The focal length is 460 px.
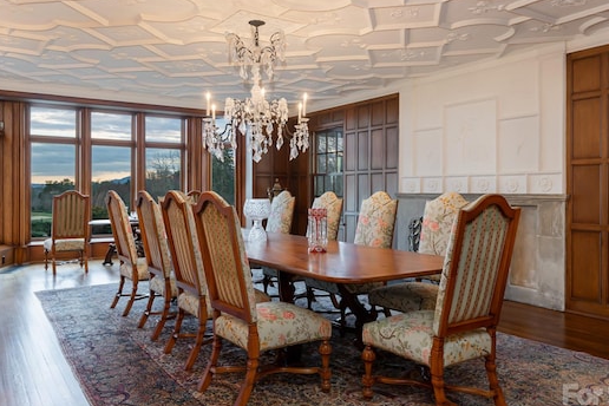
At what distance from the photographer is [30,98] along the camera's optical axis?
6.59m

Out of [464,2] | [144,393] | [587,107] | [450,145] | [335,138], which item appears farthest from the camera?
[335,138]

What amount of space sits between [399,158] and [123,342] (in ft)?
14.2

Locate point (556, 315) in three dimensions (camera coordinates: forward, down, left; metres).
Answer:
(4.39, 1.07, -2.40)

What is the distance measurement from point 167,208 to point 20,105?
17.9 ft

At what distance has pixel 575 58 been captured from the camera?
4.49 m

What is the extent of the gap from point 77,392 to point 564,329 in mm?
3715

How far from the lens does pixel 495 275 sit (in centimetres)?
231

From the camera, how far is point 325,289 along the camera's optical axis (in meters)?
3.74

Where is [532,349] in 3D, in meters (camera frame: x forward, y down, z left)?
(3.32, 1.06, -1.65)

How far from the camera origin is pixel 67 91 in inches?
264

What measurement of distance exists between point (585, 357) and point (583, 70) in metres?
2.76

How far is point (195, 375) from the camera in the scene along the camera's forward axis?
2.84 metres

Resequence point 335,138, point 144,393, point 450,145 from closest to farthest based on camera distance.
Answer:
point 144,393 < point 450,145 < point 335,138

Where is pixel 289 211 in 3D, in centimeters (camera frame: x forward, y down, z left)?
(501, 10, 16)

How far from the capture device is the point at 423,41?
4.55m

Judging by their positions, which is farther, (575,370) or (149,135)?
(149,135)

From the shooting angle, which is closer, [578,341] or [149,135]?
[578,341]

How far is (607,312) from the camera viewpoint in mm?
4255

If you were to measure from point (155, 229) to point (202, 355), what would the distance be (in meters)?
0.99

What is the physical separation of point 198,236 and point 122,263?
214cm

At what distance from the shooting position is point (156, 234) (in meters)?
3.45
